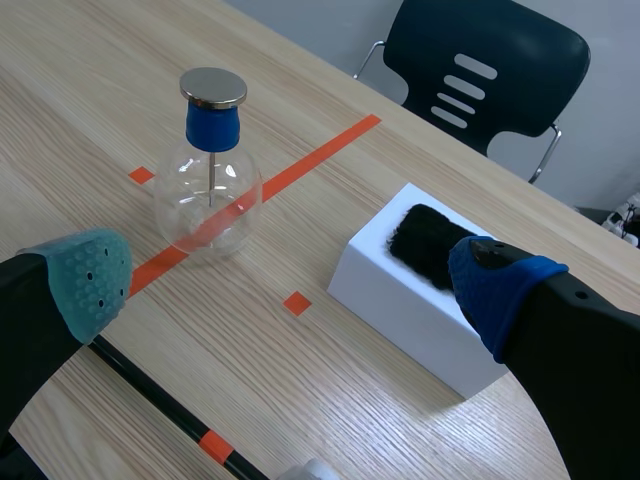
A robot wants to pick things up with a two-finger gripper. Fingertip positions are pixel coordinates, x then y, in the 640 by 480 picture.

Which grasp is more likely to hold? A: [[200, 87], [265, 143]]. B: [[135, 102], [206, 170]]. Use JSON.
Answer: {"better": "A", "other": "slips"}

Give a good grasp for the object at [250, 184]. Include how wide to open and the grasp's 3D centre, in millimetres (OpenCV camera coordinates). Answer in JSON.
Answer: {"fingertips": [[168, 114], [255, 128]], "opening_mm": 64, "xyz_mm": [-86, -88, 296]}

